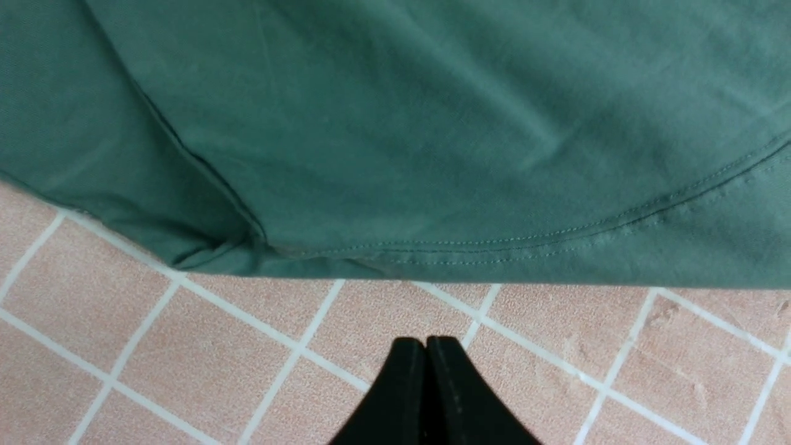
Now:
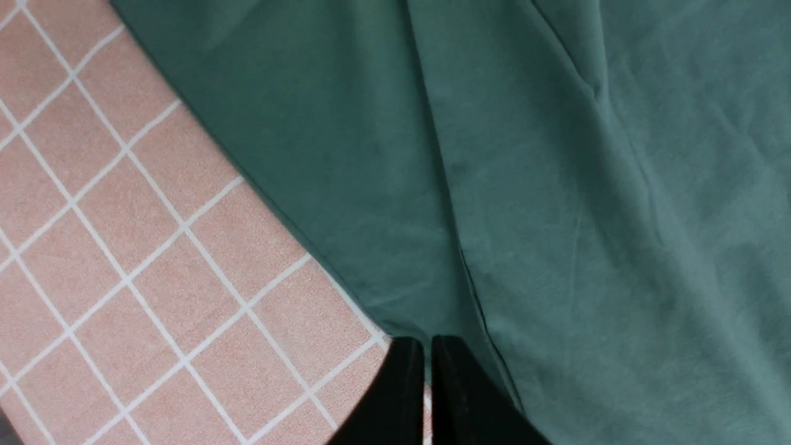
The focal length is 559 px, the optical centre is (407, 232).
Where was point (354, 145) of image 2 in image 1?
out of view
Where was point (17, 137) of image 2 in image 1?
out of view
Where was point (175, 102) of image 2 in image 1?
out of view
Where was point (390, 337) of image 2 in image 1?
[87, 214]
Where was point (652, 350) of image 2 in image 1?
[377, 112]
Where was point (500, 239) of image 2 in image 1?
[177, 57]
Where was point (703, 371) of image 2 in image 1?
[435, 113]
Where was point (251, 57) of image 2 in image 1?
out of view
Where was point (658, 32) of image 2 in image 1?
out of view
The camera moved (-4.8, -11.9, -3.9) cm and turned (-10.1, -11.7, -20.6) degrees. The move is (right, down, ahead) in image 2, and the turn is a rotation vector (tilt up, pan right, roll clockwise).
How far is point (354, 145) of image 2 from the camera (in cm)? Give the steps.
Same point in image 1: out of view, so can't triangulate
Depth ≈ 25.0 cm
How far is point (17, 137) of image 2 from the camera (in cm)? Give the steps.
Same point in image 1: out of view, so can't triangulate
Depth ≈ 27.9 cm
